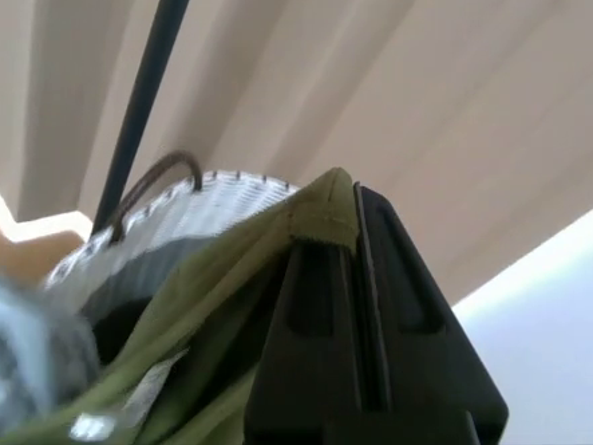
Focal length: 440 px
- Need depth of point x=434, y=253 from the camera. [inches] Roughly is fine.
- 37 in
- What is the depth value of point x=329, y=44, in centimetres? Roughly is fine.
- 66 cm
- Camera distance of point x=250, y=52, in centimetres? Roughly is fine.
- 66 cm
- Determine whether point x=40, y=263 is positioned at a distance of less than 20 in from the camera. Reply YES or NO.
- NO
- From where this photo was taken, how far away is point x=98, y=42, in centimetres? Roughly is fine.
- 65 cm
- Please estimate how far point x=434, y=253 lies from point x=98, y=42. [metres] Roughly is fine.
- 0.75 m
